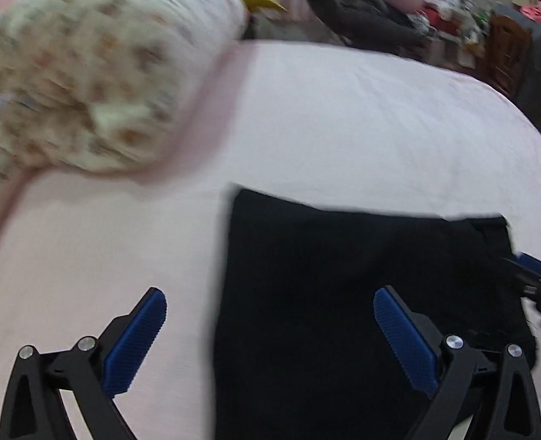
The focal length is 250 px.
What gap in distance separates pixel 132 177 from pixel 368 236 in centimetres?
30.5

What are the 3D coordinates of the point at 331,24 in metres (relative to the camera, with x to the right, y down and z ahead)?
(0.345, -1.096, 1.068)

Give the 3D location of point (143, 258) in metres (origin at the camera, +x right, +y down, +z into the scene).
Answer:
(-0.135, 0.041, 0.243)

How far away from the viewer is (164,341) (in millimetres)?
195

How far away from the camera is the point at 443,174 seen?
322 mm

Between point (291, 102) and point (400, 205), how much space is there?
26.5 centimetres

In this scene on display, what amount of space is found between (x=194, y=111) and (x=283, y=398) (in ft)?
1.415

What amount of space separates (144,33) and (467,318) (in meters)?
0.452

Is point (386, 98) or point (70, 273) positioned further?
point (386, 98)

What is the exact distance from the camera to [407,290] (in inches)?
7.04

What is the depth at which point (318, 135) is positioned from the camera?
361 mm

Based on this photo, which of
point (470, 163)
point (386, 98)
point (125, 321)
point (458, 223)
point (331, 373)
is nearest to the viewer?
point (125, 321)

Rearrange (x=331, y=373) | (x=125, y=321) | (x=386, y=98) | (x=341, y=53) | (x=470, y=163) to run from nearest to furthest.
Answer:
(x=125, y=321) < (x=331, y=373) < (x=470, y=163) < (x=386, y=98) < (x=341, y=53)

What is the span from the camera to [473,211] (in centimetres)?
28.1

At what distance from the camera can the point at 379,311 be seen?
0.352 feet

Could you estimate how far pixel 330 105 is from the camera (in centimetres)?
41.6

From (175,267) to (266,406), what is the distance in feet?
0.521

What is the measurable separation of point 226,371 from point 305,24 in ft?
6.718

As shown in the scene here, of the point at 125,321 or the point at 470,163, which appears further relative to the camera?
the point at 470,163

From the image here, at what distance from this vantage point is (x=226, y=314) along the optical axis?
0.181 m

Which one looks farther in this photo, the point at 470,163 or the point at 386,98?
the point at 386,98

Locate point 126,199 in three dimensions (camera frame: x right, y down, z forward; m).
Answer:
(-0.186, -0.027, 0.288)

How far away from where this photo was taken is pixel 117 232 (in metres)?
0.260
